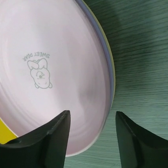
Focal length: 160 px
fingertip distance (the pink plate @ [39, 67]) (mm): 90
